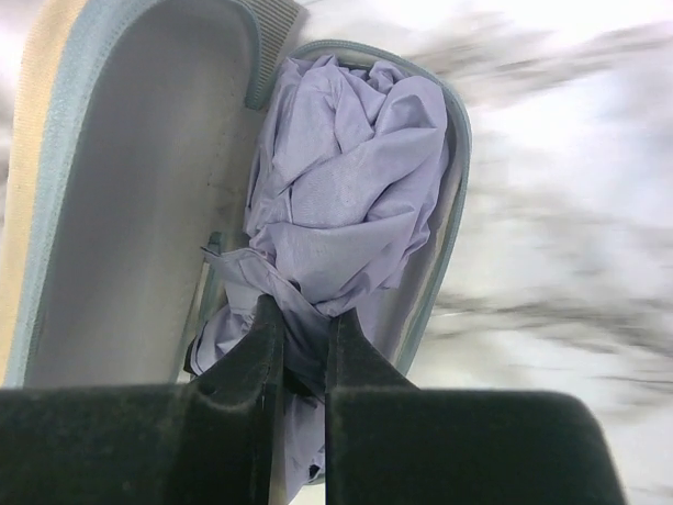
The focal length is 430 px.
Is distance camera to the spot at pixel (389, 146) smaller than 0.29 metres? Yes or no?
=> yes
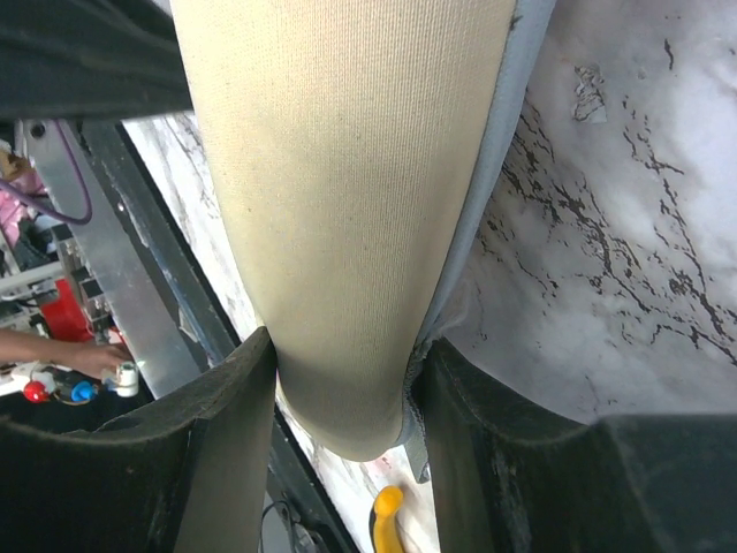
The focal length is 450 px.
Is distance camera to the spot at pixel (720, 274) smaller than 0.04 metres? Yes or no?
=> no
